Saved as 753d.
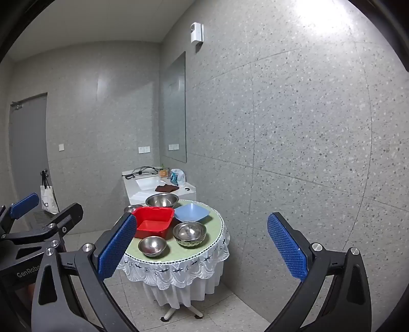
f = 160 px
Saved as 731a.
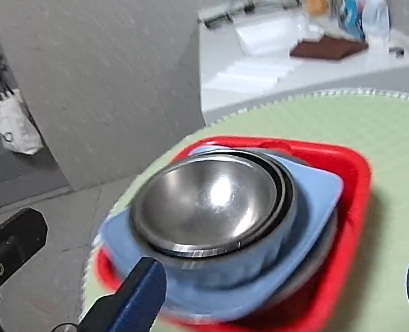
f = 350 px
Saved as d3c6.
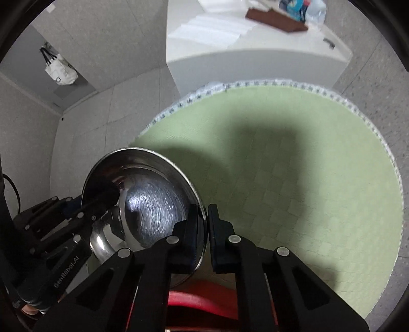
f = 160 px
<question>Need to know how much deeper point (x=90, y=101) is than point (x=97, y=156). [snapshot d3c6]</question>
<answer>0.21 m.</answer>
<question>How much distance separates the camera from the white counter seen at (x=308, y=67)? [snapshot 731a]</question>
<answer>0.86 m.</answer>
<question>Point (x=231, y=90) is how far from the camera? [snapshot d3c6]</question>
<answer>0.17 m.</answer>
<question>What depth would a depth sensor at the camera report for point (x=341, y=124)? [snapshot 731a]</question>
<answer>0.49 m.</answer>
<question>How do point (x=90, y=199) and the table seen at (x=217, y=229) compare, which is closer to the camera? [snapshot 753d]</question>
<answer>The table seen at (x=217, y=229).</answer>
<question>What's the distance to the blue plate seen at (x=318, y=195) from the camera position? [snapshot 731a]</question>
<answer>0.27 m.</answer>
